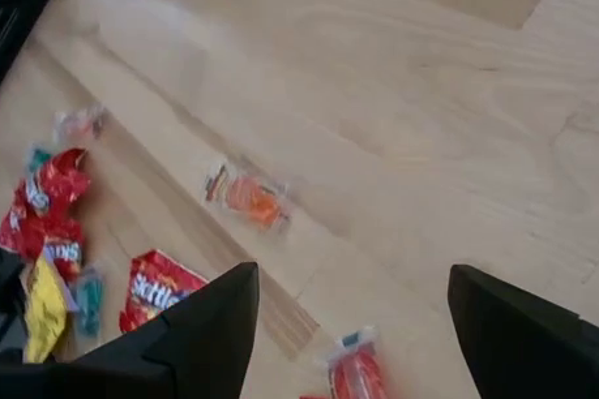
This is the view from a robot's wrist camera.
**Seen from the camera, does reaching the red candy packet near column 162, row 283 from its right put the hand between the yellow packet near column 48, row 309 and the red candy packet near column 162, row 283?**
no

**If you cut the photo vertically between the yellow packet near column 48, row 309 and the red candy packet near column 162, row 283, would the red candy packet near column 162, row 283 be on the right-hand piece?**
yes

